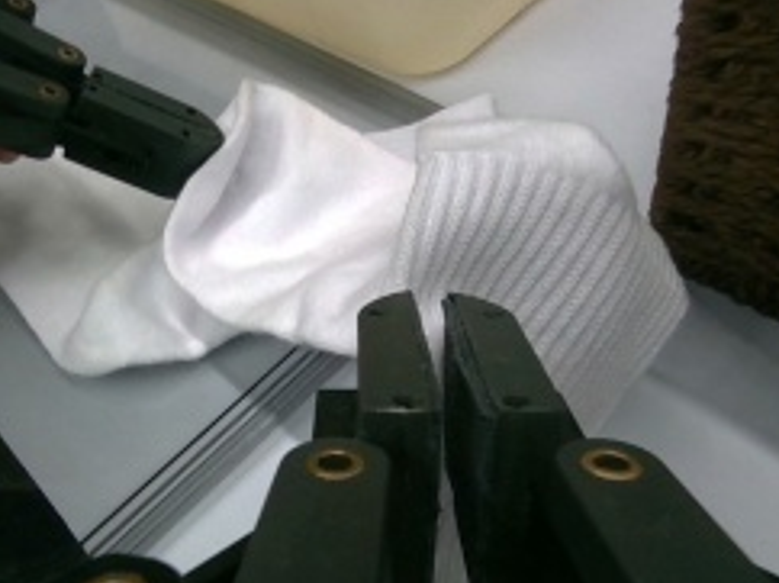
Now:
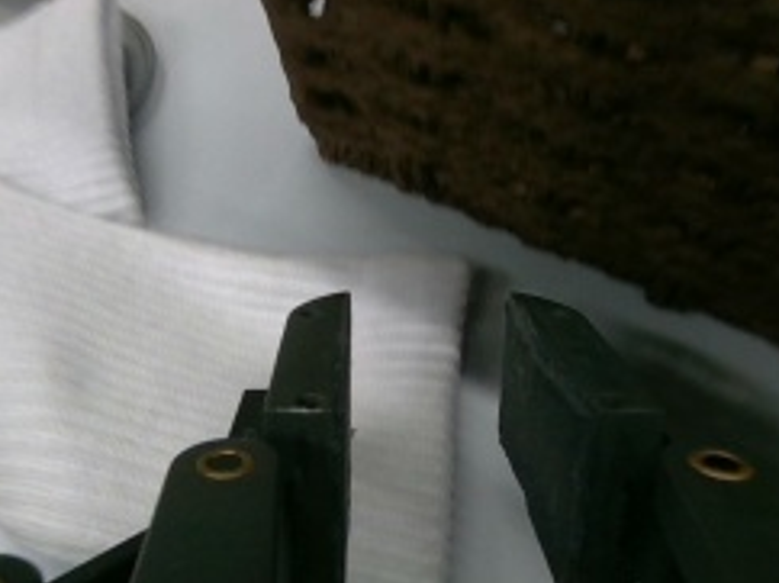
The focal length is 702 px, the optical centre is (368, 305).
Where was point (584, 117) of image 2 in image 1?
out of view
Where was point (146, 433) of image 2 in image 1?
hidden
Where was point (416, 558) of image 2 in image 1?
out of view
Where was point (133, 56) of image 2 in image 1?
hidden
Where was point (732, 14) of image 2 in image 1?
out of view
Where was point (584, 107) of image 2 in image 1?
out of view
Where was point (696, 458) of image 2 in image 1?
on the gripper
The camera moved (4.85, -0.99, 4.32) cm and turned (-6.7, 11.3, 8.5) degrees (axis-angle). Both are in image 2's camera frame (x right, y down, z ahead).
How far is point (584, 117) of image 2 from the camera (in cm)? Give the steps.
Match in image 1: out of view, so can't triangulate
Estimated depth ≈ 10.9 cm
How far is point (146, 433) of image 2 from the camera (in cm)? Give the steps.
Match in image 1: hidden, so can't triangulate
Estimated depth ≈ 12.4 cm
